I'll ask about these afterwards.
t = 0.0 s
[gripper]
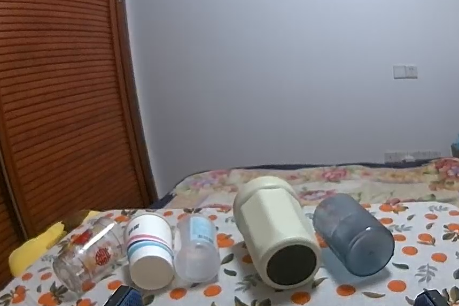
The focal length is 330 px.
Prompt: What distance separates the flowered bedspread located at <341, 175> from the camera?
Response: Somewhere near 57.1 inches.

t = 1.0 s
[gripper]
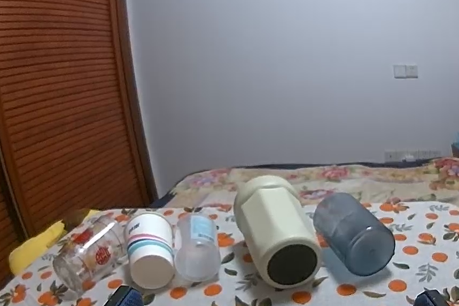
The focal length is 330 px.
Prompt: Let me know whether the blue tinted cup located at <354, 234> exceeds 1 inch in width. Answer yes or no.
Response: yes

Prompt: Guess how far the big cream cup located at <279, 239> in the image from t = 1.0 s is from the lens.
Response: 12.7 inches from the camera.

